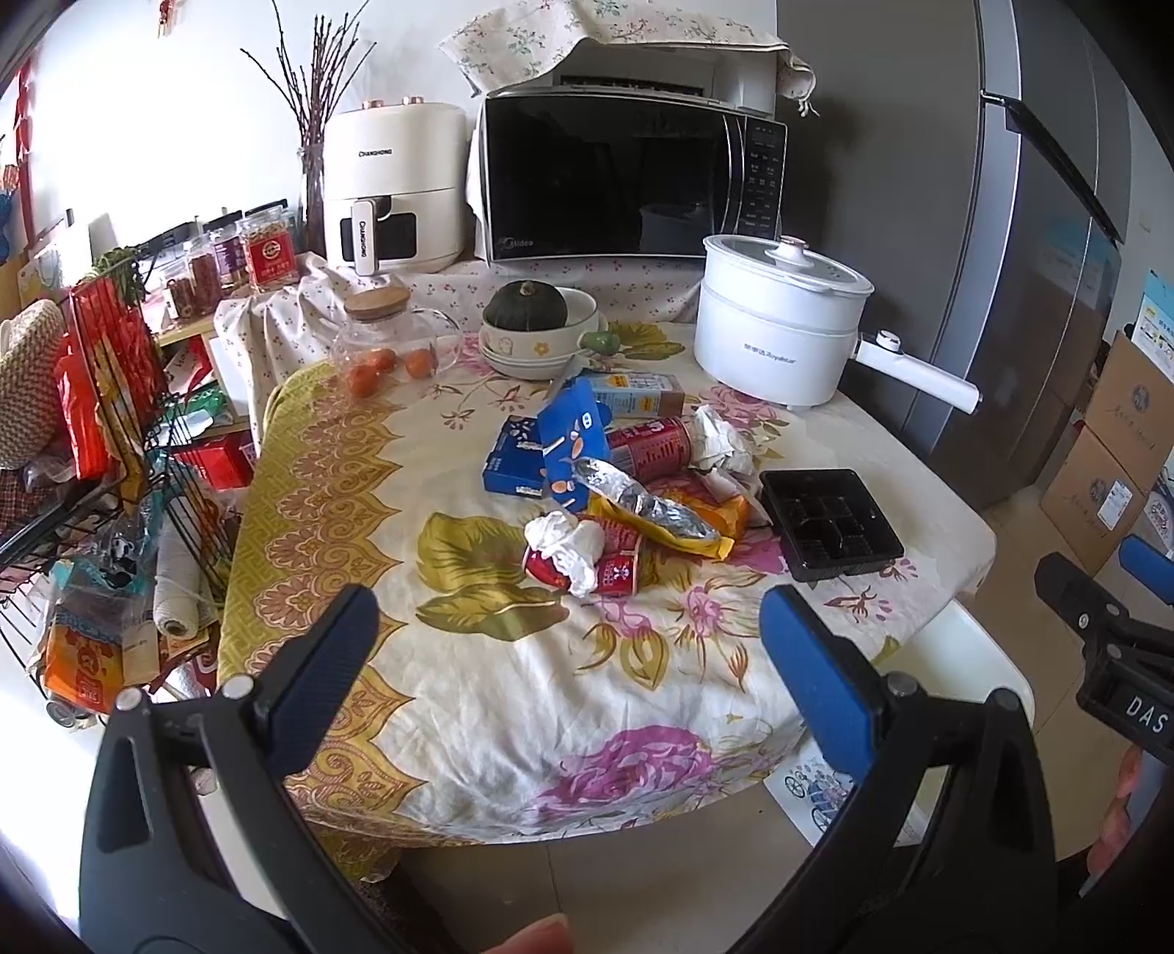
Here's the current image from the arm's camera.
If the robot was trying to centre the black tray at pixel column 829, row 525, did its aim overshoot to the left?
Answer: yes
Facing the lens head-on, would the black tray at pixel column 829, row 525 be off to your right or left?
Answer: left
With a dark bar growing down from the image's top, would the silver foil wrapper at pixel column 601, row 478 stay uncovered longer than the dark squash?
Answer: yes
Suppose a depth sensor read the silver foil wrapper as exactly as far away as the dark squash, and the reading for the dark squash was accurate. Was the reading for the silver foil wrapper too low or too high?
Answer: too high
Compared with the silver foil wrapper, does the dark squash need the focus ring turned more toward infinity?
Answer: yes
